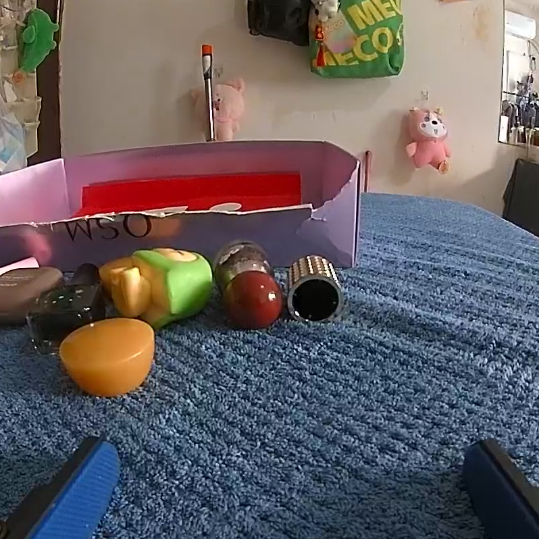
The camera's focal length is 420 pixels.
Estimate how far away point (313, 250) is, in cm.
24.8
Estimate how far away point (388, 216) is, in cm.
39.6
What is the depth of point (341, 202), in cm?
23.5
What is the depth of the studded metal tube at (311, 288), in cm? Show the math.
Actual span: about 2.5 cm
Edges: (286, 288), (342, 288)
Span in pixels = 342 - 286 = 56 px
Depth = focal length * actual span / span in pixels = 420 * 2.5 / 56 = 18.8 cm
